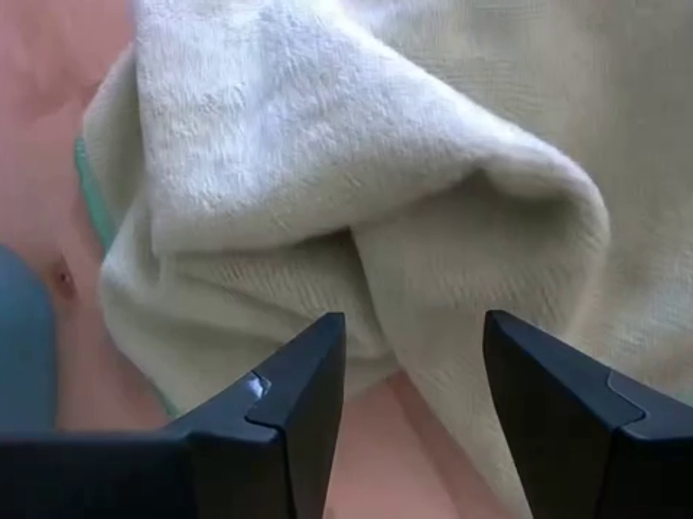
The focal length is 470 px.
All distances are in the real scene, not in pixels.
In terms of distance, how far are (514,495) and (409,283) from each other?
2.91 inches

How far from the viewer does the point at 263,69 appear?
0.140 m

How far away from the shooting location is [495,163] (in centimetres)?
10.0

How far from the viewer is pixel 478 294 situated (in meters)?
0.117

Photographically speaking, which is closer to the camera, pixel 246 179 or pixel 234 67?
pixel 246 179

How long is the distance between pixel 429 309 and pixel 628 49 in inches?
3.72

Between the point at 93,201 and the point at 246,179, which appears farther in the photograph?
the point at 93,201

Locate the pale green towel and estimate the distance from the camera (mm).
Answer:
[399, 188], 107 mm

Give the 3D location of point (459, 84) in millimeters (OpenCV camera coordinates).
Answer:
(33, -51, 135)

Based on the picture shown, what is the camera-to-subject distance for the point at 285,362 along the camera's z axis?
0.078 metres

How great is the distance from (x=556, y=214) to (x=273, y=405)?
0.078m

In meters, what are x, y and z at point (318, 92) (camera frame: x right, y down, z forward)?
(-0.007, -0.042, 0.120)

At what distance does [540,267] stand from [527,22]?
7.4 cm

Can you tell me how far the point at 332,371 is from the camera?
0.278 ft

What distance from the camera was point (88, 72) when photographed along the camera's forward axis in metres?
0.205

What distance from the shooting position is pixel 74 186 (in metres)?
0.197

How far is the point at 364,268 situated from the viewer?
0.413 ft

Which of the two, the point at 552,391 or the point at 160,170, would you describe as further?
the point at 160,170
